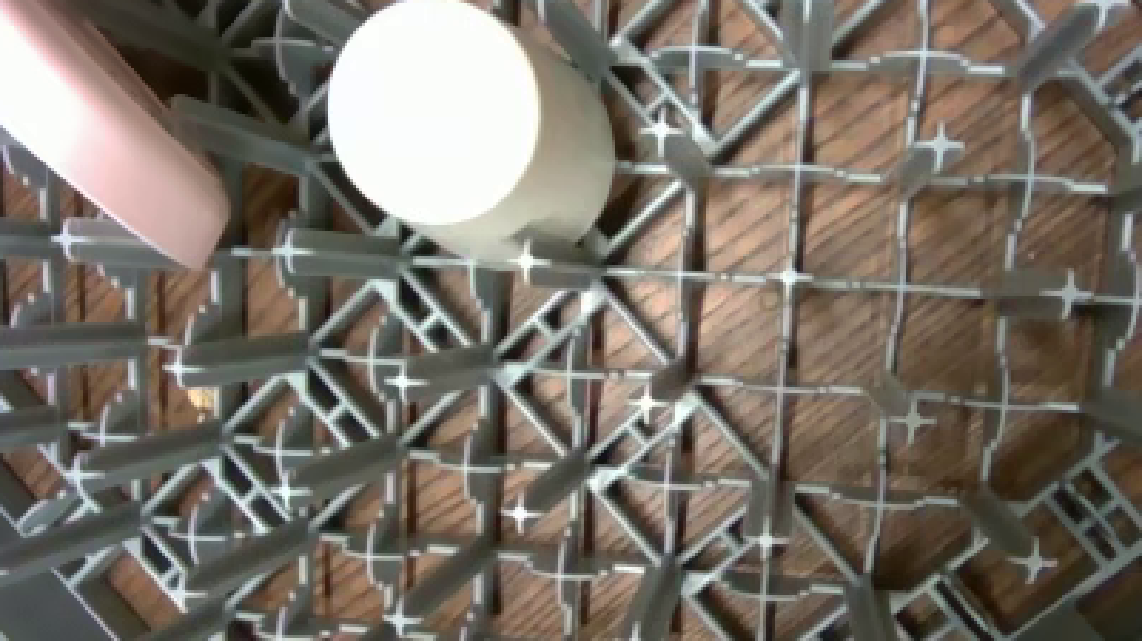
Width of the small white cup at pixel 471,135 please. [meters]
0.06 m.
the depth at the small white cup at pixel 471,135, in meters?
0.24 m.
